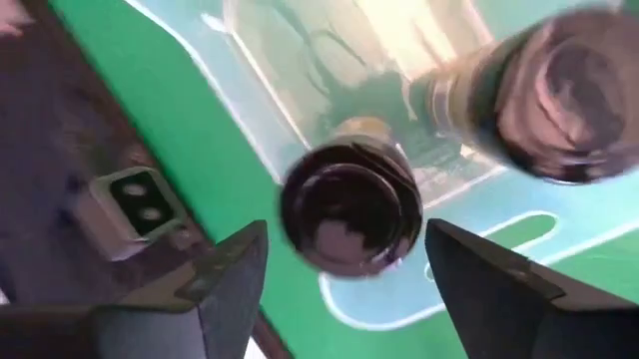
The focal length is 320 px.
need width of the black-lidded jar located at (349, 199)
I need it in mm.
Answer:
44
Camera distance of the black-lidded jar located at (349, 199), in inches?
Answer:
3.8
